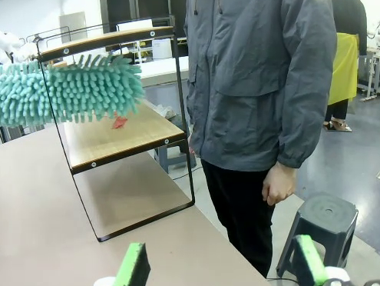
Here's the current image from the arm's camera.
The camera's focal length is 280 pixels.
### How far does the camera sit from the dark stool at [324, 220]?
104.7 centimeters

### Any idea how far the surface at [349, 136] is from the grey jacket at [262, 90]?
245.7 centimeters

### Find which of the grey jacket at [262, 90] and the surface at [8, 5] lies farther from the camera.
The surface at [8, 5]

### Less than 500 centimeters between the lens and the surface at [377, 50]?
Yes

